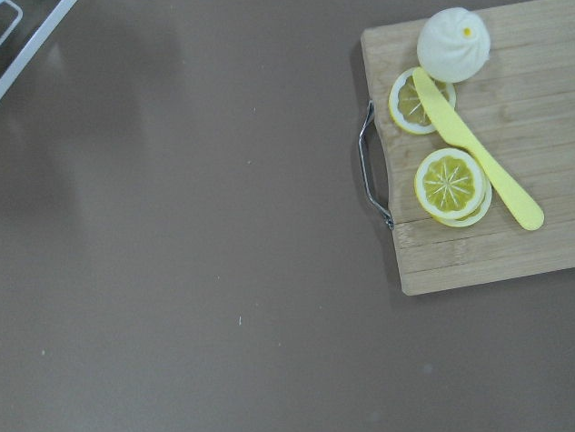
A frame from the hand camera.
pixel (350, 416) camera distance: 0.382 m
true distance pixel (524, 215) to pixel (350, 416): 0.237 m
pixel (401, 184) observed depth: 0.386 m
